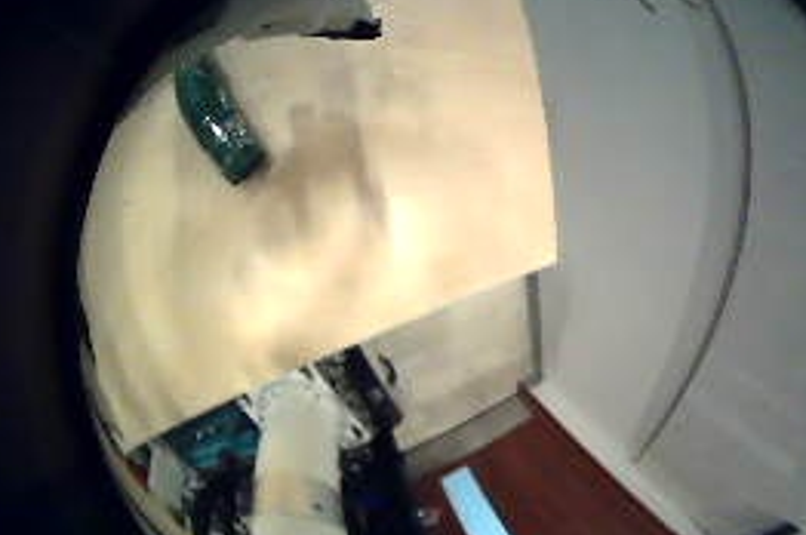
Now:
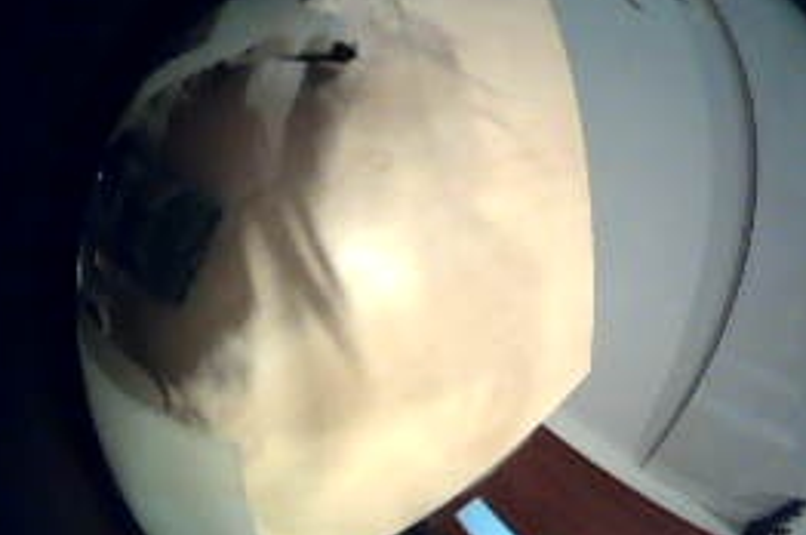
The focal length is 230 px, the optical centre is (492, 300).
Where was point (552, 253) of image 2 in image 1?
[502, 129]
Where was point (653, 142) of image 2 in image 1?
[654, 117]
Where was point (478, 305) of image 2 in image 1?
[444, 139]
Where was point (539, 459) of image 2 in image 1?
[533, 438]
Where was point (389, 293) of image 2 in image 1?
[395, 116]
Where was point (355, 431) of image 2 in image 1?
[352, 191]
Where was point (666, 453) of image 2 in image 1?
[658, 453]
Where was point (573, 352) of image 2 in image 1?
[530, 224]
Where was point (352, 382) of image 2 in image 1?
[363, 155]
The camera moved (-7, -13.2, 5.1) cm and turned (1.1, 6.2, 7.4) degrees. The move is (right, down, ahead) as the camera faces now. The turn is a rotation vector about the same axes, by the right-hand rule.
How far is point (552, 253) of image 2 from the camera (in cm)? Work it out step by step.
Match in image 1: (502, 129)
Lens distortion: too large to triangulate
Depth ≈ 14.3 cm
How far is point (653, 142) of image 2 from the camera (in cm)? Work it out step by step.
Match in image 1: (654, 117)
Lens distortion: too large to triangulate
Depth ≈ 38.7 cm
